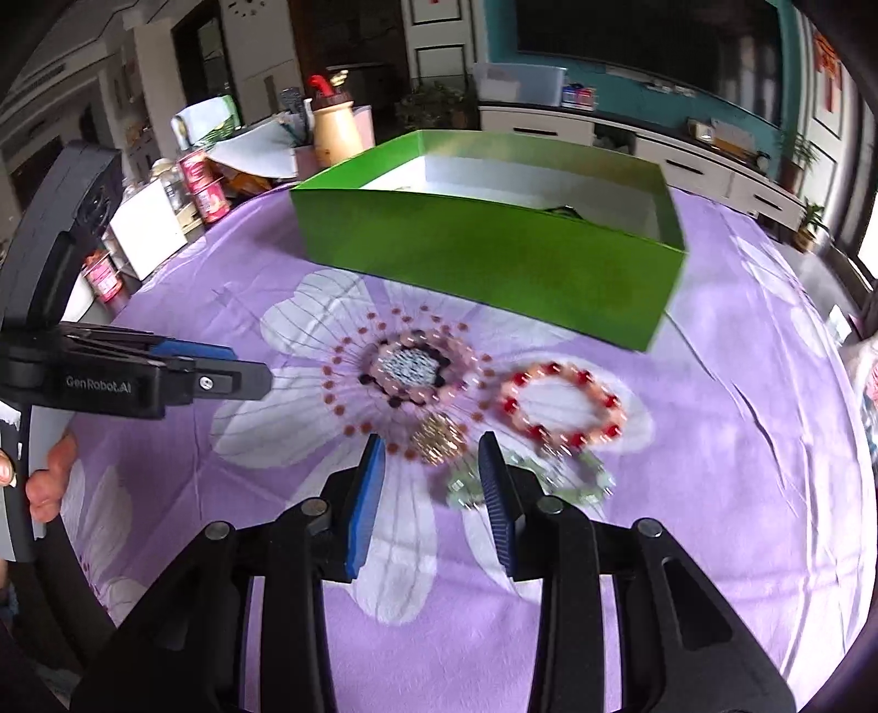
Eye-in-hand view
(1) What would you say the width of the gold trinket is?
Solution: The gold trinket: about 2.5cm.
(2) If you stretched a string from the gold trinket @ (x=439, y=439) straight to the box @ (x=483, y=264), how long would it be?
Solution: Straight line: 10.6cm.
